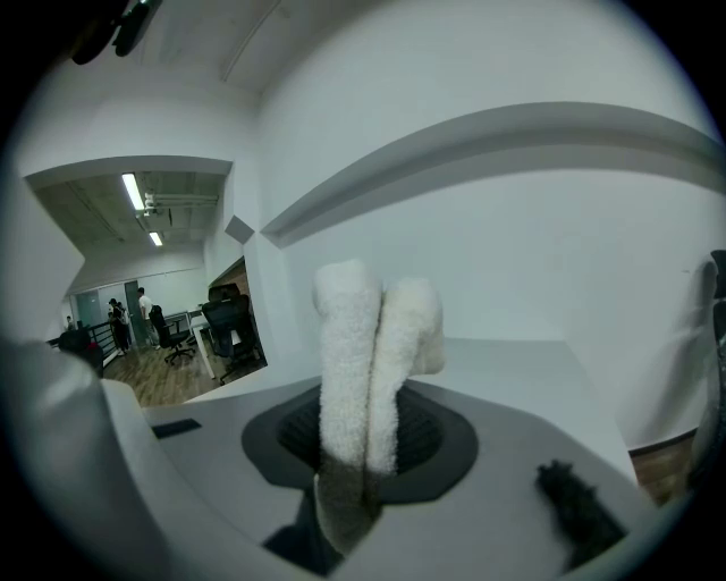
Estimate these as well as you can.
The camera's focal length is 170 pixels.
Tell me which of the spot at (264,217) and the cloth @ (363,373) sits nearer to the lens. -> The cloth @ (363,373).
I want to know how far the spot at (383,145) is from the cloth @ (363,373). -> 686 millimetres.
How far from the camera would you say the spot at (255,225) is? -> 1140 millimetres.
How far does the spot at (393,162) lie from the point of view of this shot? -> 598 millimetres.
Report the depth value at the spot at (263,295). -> 1214 millimetres.
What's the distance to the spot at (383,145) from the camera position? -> 488 millimetres.
